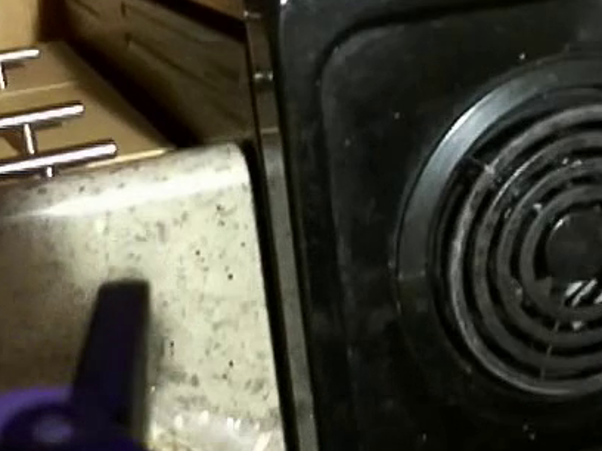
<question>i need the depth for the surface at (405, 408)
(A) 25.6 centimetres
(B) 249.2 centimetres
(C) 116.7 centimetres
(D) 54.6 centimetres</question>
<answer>D</answer>
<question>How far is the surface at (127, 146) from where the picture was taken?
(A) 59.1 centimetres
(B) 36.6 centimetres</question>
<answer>A</answer>
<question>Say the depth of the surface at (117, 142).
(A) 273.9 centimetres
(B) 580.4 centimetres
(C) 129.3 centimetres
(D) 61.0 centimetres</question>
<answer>D</answer>
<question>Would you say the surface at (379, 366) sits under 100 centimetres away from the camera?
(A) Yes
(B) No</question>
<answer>A</answer>
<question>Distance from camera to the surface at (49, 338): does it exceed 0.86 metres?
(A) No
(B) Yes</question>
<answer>A</answer>
